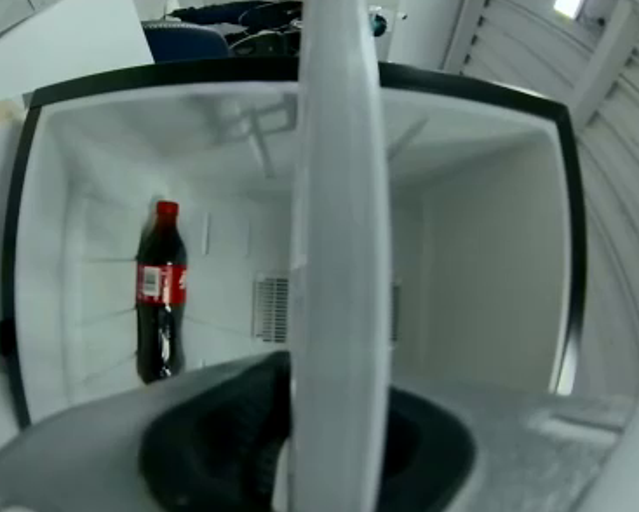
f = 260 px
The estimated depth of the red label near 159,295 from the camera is 11.3 in.
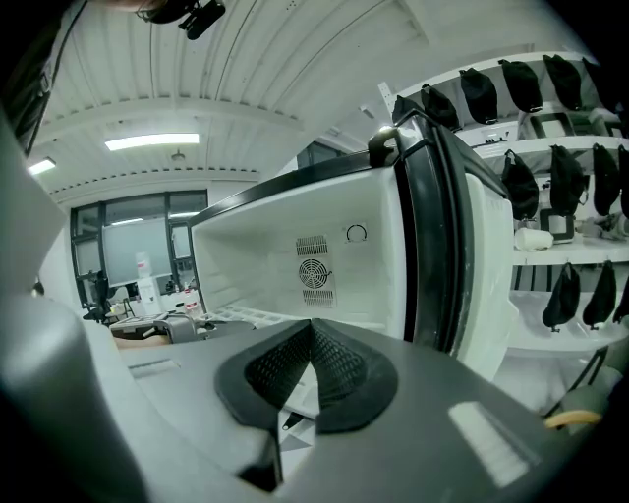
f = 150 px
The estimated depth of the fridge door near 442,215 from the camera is 3.2 in.
